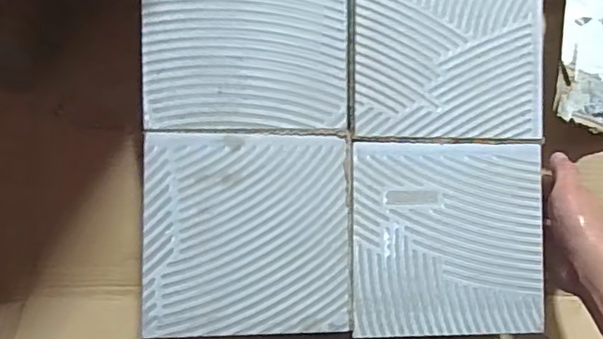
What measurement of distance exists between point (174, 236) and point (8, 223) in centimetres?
23.2

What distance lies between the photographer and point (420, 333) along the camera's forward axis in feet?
1.348

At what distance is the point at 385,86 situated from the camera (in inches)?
16.96

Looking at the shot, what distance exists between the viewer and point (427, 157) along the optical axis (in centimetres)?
42.1

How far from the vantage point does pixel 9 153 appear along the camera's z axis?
0.590 metres

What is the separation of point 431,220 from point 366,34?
0.153m

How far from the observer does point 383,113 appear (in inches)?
16.88

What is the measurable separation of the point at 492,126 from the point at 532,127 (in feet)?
0.106

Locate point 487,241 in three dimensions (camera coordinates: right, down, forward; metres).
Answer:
(0.145, 0.056, 0.413)

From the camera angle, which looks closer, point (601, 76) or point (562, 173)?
point (562, 173)

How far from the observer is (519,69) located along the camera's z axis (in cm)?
42.2

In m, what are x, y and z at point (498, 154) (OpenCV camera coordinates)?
(0.156, -0.013, 0.418)

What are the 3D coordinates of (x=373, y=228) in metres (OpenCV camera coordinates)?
(0.057, 0.045, 0.421)

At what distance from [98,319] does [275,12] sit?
33.0 centimetres

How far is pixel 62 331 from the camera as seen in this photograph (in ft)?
1.817

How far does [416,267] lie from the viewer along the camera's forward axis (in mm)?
414

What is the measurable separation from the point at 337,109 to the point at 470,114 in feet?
0.343

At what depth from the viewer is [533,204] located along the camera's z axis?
16.28 inches

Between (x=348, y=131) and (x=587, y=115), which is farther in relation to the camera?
(x=587, y=115)

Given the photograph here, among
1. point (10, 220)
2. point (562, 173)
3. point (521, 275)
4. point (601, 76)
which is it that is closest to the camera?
point (521, 275)

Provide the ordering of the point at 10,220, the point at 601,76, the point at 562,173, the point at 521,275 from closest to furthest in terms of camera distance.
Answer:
the point at 521,275 < the point at 562,173 < the point at 601,76 < the point at 10,220

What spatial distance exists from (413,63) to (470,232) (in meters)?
0.139

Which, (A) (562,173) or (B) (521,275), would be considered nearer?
(B) (521,275)
